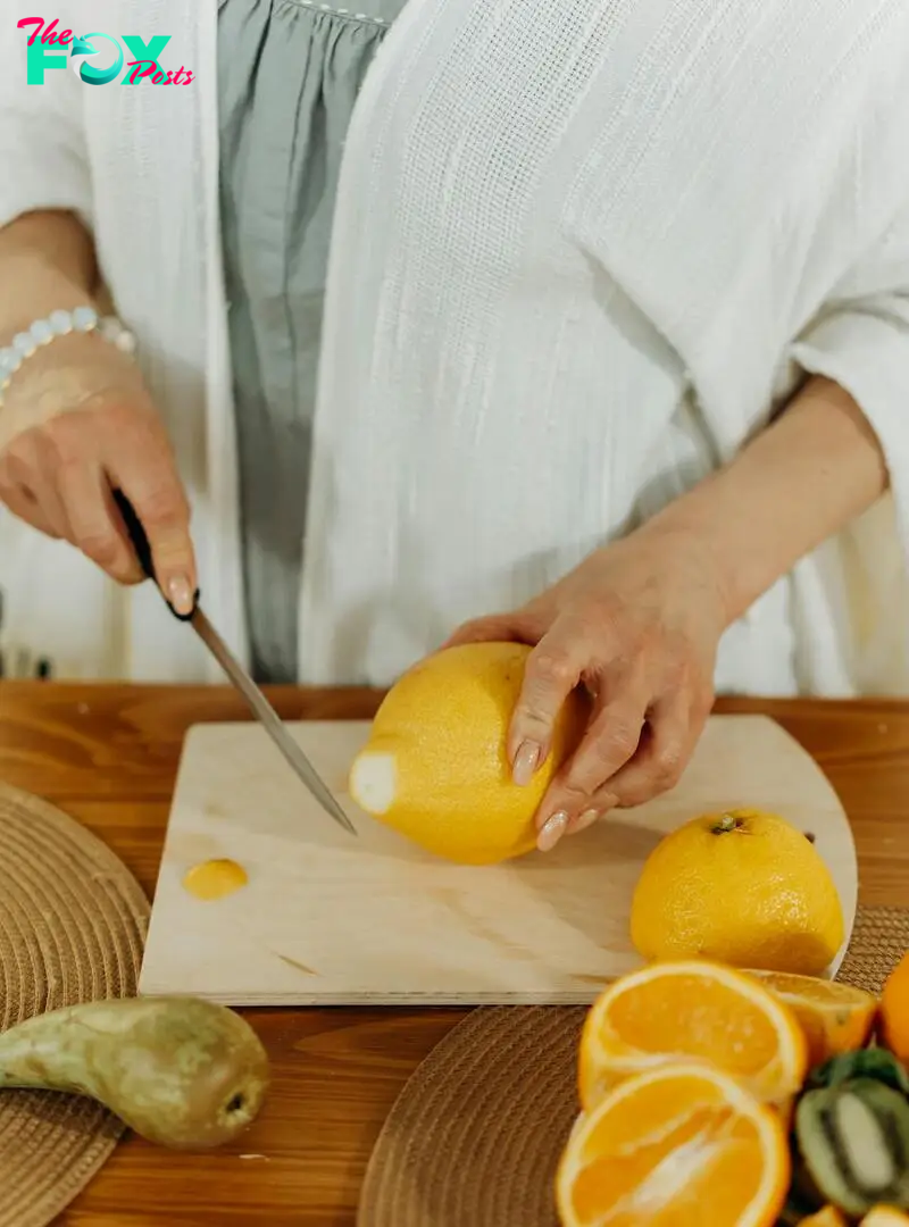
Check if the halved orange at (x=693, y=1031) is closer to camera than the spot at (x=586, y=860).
Yes
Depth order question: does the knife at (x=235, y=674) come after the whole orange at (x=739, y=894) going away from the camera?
Yes
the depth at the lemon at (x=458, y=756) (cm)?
The distance from the camera to the lemon at (x=458, y=756) is 77.1 cm.
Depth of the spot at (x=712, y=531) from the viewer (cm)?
The spot at (x=712, y=531) appears at a camera distance of 85.2 cm.
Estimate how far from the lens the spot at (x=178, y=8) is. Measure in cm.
The depth of the spot at (x=178, y=8) is 84.2 cm.
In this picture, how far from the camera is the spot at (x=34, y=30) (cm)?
The distance from the camera to the spot at (x=34, y=30) is 87.0 cm.
